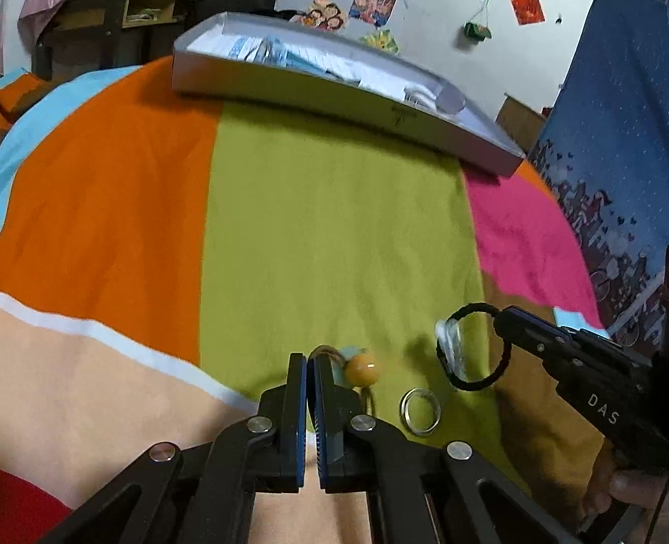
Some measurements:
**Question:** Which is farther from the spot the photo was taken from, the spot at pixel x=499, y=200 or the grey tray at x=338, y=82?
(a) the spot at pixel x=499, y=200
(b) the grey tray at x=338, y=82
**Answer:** (a) the spot at pixel x=499, y=200

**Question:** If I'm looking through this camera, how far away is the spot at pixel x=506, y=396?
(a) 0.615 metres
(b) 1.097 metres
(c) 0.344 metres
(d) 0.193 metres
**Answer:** (d) 0.193 metres

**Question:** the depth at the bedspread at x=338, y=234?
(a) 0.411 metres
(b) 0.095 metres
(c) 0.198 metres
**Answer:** (c) 0.198 metres

